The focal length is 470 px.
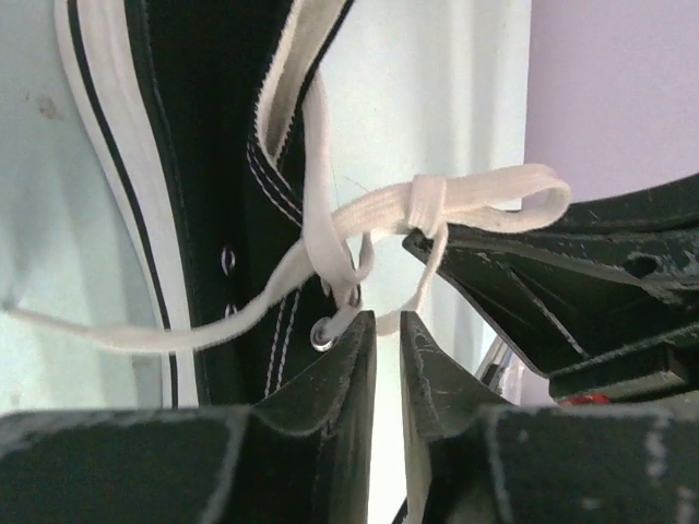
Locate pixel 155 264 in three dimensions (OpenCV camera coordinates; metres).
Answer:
(-0.055, 0.001, 0.140)

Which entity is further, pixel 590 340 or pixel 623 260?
pixel 590 340

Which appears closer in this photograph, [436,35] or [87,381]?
[87,381]

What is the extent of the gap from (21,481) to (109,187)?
0.118m

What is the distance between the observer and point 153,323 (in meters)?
0.155

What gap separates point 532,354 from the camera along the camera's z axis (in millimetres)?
178

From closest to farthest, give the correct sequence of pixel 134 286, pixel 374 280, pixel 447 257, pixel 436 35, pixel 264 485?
pixel 264 485 → pixel 134 286 → pixel 447 257 → pixel 374 280 → pixel 436 35

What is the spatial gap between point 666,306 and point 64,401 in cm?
18.0

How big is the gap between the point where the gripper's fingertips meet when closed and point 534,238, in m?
0.058

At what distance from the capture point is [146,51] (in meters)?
0.110

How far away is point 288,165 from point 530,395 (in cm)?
79.3

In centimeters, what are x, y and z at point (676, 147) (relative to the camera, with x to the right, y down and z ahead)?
(41.1, -14.4, 55.1)

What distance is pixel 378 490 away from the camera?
0.330m

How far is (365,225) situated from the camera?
0.131 metres

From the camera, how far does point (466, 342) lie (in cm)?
47.5

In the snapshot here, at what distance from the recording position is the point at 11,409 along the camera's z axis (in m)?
0.123

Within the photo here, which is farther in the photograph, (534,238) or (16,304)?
(534,238)

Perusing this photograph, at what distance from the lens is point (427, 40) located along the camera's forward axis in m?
0.299

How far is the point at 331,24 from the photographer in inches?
4.50

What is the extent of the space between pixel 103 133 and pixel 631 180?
0.646 m

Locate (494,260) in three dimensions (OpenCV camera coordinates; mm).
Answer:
(52, -1, 163)

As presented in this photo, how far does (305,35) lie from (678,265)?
0.121 m

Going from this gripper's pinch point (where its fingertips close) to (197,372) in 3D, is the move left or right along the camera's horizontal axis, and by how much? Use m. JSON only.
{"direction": "left", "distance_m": 0.055}

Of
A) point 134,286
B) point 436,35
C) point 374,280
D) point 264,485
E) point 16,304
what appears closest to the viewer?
point 264,485

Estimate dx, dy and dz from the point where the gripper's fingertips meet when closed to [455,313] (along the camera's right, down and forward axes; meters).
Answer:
(0.089, 0.030, 0.283)

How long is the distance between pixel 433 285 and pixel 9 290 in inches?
11.40

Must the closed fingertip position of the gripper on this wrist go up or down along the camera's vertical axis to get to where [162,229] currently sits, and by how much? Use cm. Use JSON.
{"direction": "up", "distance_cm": 2.7}
